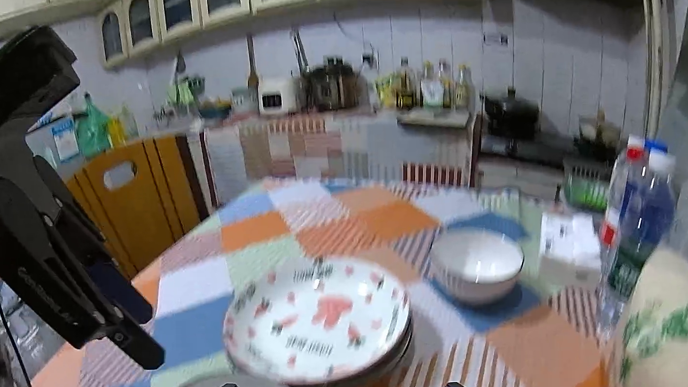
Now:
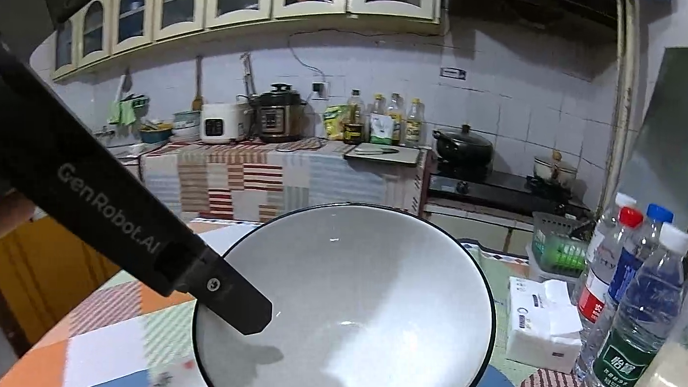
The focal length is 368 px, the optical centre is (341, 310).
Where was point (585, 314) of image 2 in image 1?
[605, 242]
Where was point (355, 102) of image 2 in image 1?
[405, 70]
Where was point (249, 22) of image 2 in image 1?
[294, 2]
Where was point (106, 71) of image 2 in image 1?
[159, 56]
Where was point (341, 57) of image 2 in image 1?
[387, 29]
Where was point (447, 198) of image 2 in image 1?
[497, 157]
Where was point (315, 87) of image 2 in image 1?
[365, 58]
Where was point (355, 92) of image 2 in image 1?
[404, 61]
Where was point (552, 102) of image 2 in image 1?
[592, 63]
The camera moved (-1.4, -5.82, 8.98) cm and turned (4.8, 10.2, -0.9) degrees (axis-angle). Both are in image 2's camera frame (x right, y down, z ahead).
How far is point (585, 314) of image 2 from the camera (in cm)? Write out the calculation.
Same point in image 1: (605, 242)
Lens distortion: too large to triangulate
Estimated depth: about 39.4 cm
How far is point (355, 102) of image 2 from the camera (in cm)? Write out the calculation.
Same point in image 1: (405, 70)
Lens distortion: too large to triangulate
Estimated depth: about 148.2 cm
